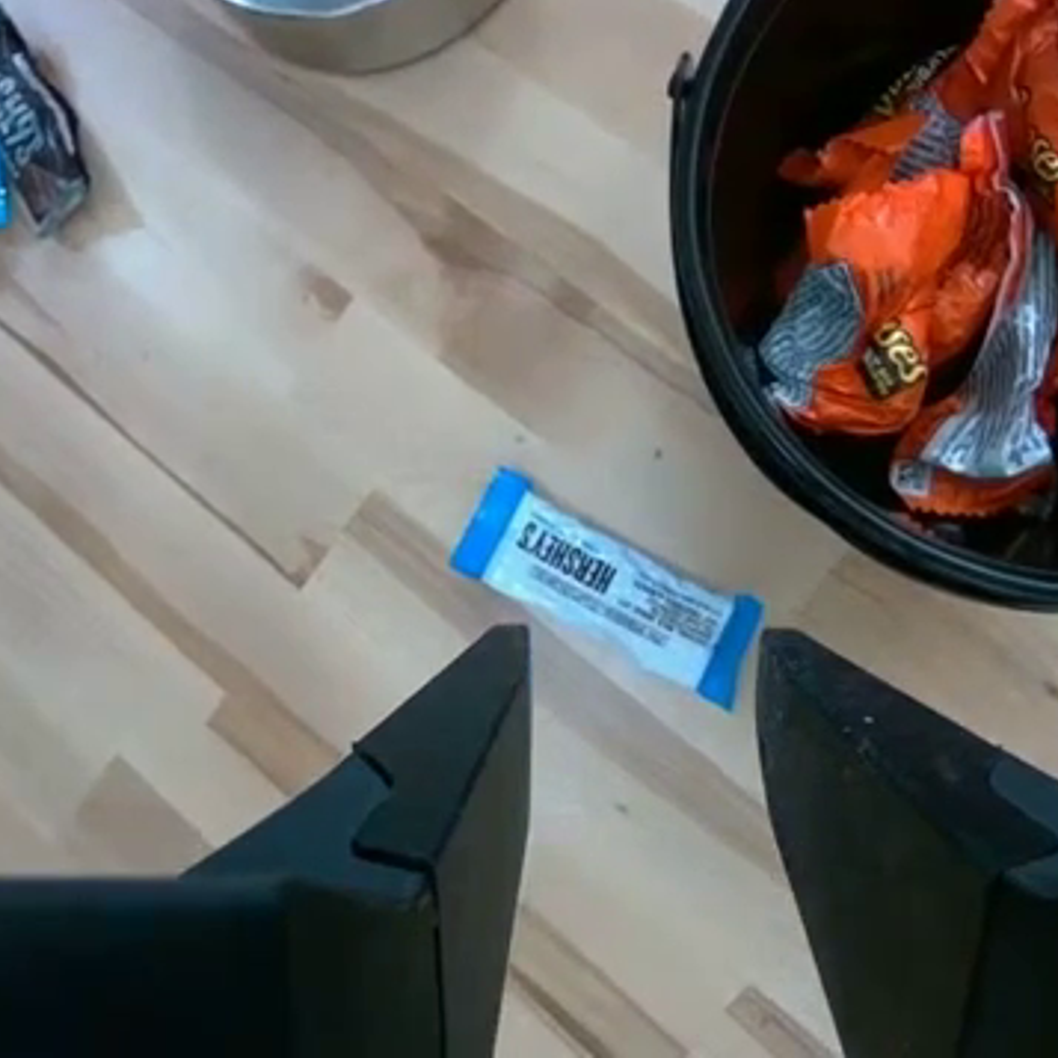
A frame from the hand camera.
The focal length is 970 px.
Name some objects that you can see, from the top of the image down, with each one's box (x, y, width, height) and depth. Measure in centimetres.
orange candy wrapper: [779, 113, 146, 80], 20.9 cm
orange candy wrapper: [759, 172, 213, 264], 19.5 cm
white blue candy bar: [450, 468, 312, 243], 28.6 cm

